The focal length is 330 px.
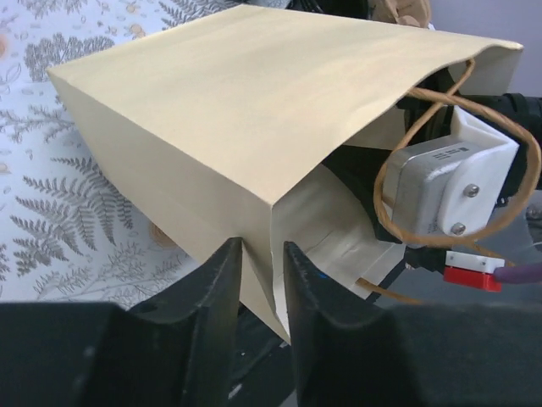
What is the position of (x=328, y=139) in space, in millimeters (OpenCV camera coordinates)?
(25, -26, 129)

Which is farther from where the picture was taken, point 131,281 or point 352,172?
point 131,281

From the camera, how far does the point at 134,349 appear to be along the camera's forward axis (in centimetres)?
4.0

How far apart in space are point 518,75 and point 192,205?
740 millimetres

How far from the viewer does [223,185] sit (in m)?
0.128

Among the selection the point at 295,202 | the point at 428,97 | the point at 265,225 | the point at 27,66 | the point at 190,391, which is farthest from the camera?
the point at 27,66

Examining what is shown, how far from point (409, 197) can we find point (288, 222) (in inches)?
5.26

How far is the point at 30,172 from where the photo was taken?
0.308 m

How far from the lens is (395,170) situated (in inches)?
5.74

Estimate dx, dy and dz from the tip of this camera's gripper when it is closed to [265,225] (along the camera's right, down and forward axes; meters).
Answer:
(0.002, -0.011, -0.029)

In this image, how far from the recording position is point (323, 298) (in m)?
0.081

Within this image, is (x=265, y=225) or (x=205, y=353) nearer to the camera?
(x=205, y=353)

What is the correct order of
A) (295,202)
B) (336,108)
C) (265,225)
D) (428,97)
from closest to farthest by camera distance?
(265,225) < (336,108) < (428,97) < (295,202)

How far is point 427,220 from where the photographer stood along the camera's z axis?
0.464 feet

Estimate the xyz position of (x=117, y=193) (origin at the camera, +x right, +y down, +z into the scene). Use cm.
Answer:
(-15.2, -1.3, 34.1)

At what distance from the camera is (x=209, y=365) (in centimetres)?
7.3

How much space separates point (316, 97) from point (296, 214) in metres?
0.133

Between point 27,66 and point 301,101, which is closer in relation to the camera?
point 301,101

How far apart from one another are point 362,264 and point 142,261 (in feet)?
0.731

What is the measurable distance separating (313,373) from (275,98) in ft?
0.407

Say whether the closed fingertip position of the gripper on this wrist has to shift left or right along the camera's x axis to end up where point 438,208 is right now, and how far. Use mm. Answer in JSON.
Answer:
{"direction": "right", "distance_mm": 75}

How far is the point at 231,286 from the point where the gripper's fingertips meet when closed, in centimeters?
3.9

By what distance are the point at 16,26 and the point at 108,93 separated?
8.84 inches

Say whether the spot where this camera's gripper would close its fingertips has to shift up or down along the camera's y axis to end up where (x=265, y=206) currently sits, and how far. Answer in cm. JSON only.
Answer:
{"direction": "up", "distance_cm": 1.8}

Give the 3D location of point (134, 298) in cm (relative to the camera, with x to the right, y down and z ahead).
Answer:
(-13.2, 9.3, 33.5)

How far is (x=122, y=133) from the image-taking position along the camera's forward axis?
186mm

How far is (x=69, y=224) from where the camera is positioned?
31.8cm
